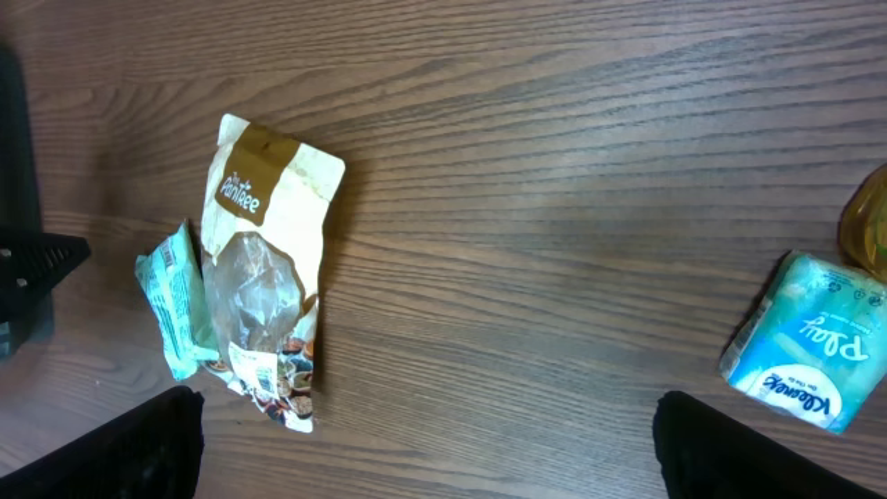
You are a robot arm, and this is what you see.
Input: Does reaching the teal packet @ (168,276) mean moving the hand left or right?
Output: For the teal packet @ (168,276), it's left.
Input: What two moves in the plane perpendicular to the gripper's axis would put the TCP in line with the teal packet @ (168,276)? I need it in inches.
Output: You'd move 9.3 in to the left and 4.4 in down.
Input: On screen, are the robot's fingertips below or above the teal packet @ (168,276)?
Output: In the photo, the robot's fingertips are below the teal packet @ (168,276).
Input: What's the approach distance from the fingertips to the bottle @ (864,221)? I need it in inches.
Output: That'd be 5.1 in.
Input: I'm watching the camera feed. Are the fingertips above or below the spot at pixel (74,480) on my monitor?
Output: In the image, the fingertips are above the spot at pixel (74,480).
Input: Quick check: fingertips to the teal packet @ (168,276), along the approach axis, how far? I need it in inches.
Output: 10.6 in in the pointing direction.
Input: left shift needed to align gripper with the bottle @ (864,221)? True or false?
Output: false
